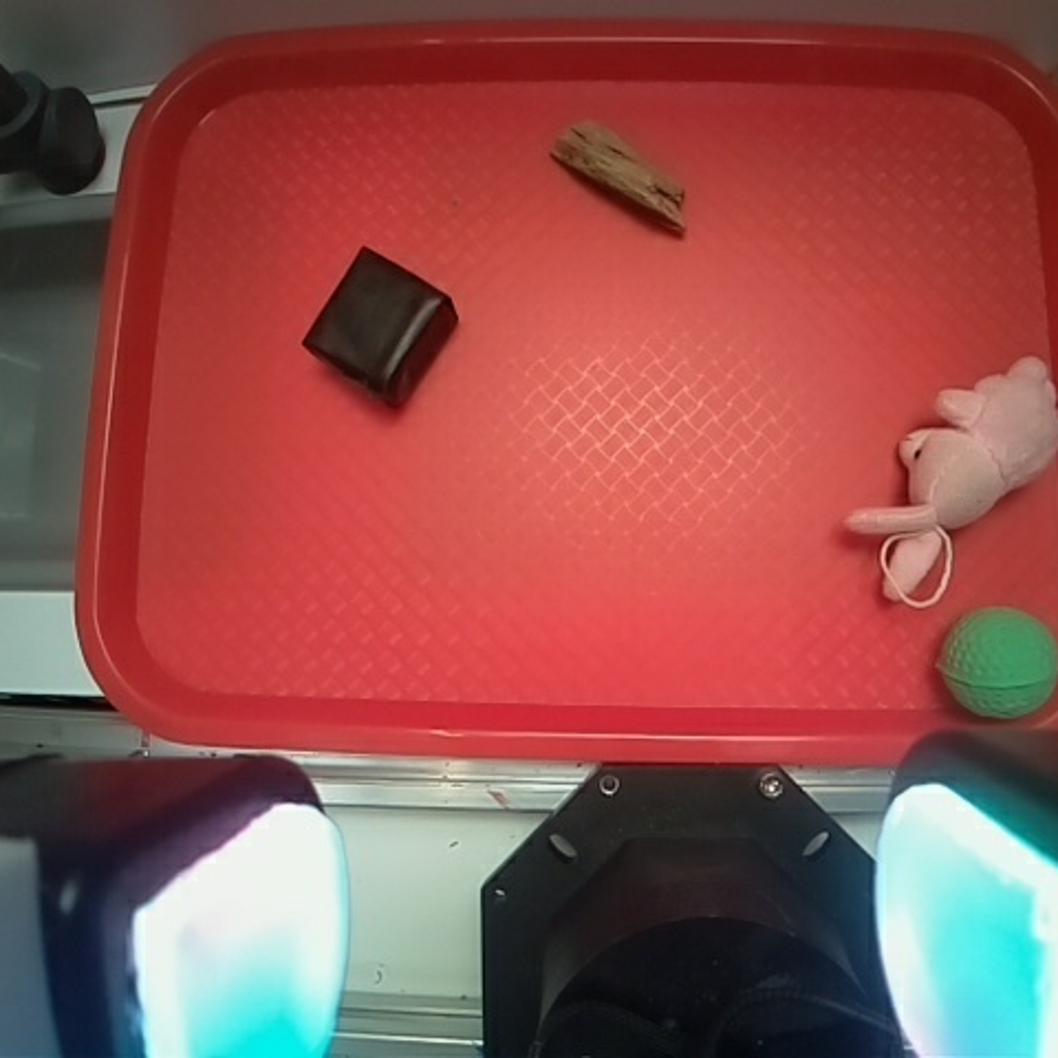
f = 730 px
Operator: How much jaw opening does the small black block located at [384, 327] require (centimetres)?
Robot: 4.6
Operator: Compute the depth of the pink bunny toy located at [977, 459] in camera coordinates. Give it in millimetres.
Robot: 268
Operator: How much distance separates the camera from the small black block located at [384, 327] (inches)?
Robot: 10.9
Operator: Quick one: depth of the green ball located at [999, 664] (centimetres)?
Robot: 26.0
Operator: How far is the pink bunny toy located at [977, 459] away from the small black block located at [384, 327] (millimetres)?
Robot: 230
